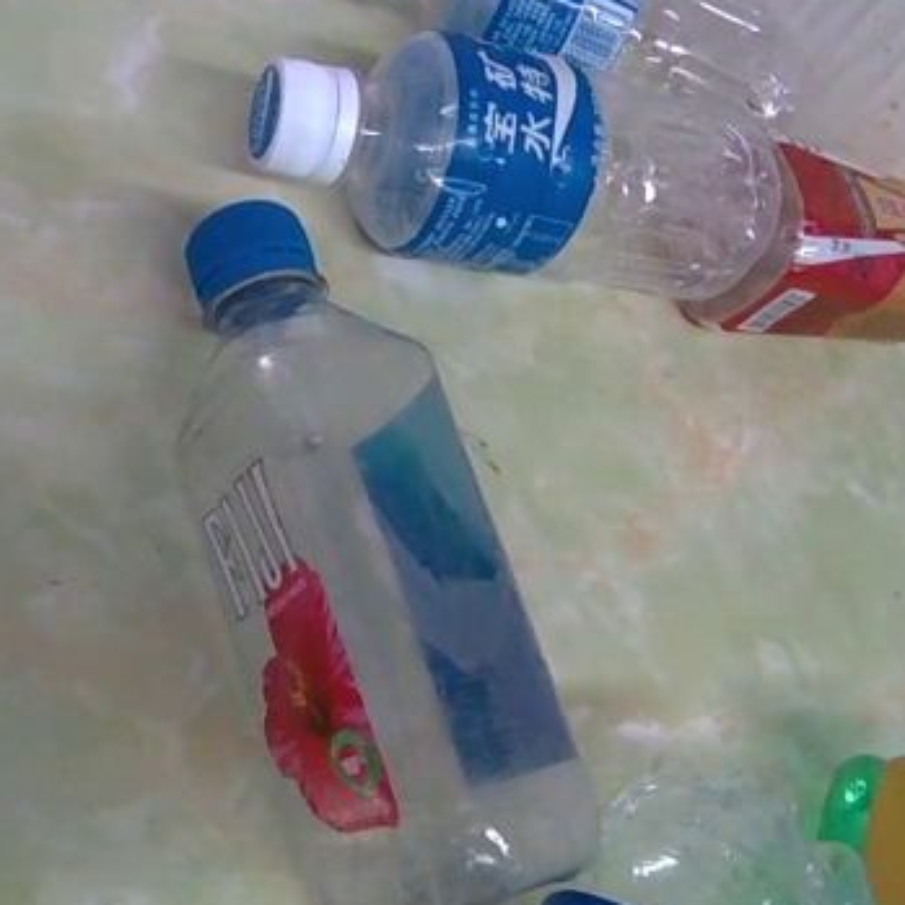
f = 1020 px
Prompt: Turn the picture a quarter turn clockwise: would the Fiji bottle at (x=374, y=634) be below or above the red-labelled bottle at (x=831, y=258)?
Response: above

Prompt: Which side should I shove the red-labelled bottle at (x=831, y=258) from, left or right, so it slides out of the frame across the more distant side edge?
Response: right

